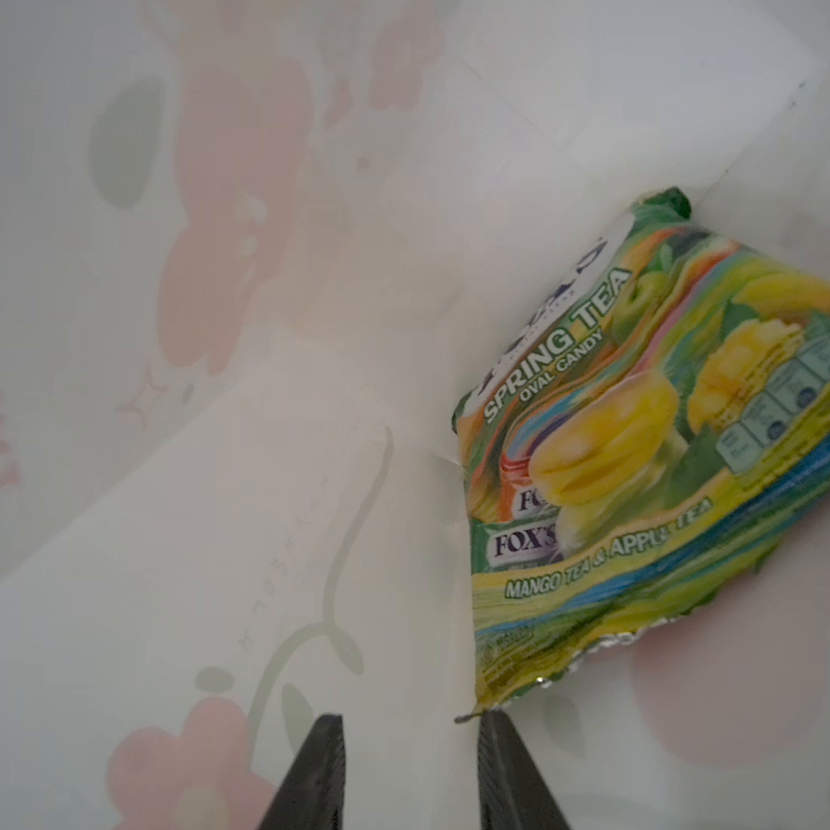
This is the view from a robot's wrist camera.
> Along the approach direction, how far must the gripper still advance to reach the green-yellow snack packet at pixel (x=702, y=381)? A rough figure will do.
Roughly 4 in.
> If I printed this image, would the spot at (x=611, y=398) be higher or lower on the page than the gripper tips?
Higher.
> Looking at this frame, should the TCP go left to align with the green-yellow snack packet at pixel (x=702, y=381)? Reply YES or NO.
NO.
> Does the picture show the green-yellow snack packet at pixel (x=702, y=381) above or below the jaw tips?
Above.
